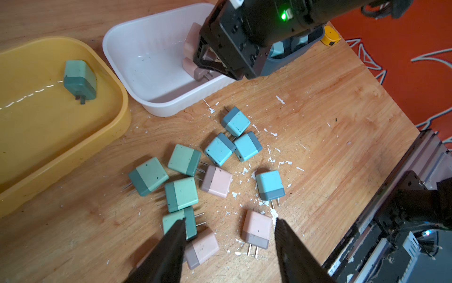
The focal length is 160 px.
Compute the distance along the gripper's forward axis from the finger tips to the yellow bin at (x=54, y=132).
Looks like 6.4 in.

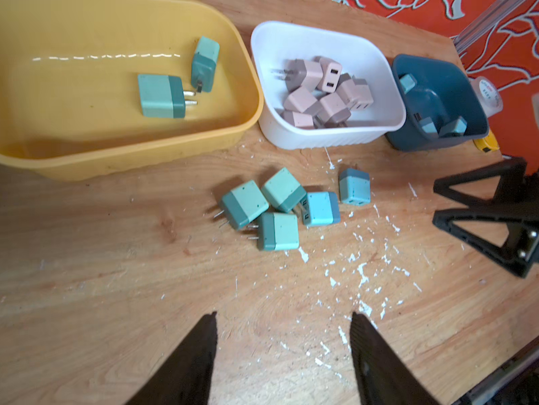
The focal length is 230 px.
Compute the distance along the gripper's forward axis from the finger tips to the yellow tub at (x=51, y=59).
Looks like 8.6 in.

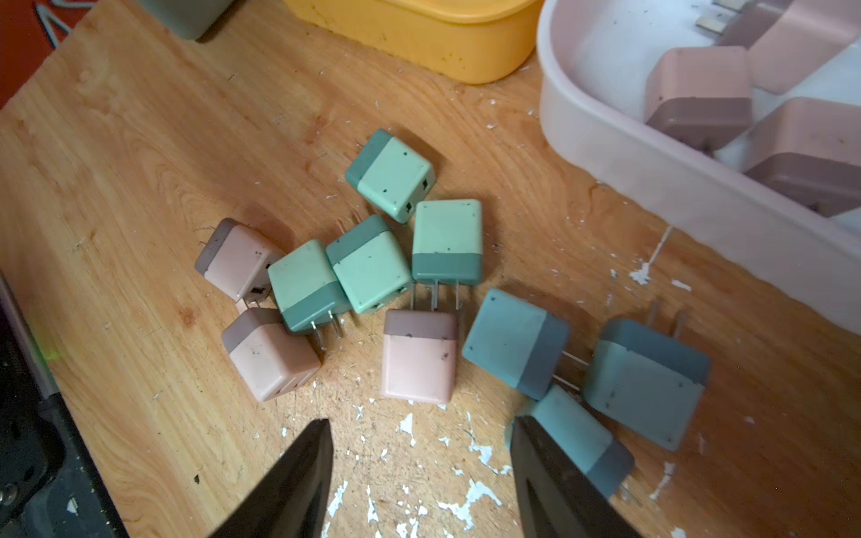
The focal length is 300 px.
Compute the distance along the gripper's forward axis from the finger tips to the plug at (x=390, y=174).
Looks like 5.1 in.

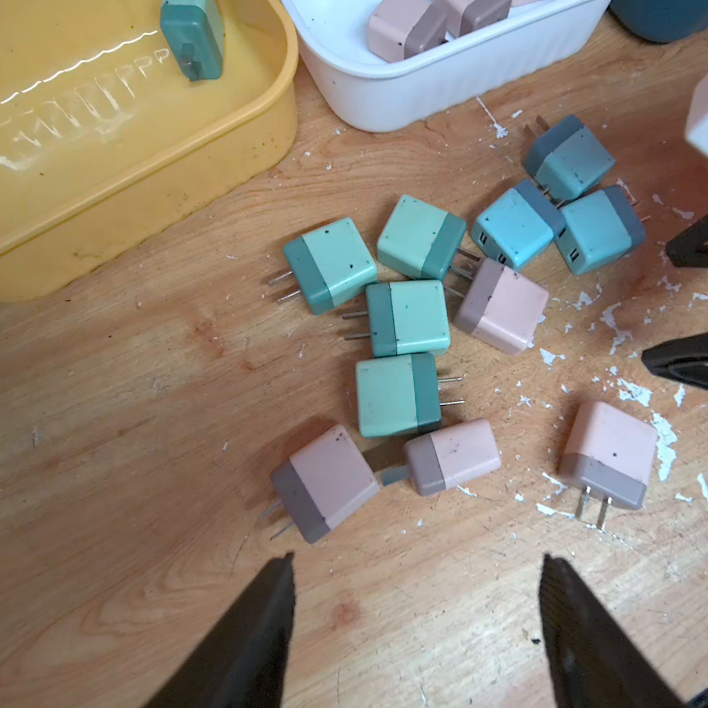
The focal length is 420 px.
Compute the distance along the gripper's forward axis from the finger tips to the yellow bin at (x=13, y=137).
Looks like 9.6 in.

